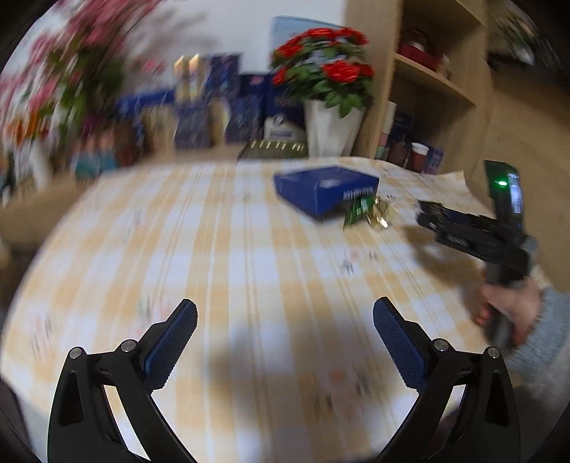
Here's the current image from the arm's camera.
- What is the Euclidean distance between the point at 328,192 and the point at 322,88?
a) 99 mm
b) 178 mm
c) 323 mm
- c) 323 mm
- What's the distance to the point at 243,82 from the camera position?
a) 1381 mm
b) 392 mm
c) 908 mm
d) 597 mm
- d) 597 mm
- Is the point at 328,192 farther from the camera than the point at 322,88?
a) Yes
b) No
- b) No
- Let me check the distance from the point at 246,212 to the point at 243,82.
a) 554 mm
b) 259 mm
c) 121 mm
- a) 554 mm
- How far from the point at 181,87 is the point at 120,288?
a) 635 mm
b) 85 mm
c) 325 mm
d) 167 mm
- a) 635 mm
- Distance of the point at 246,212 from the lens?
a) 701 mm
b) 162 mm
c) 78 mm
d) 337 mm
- d) 337 mm
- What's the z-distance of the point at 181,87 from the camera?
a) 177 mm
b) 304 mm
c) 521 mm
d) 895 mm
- c) 521 mm
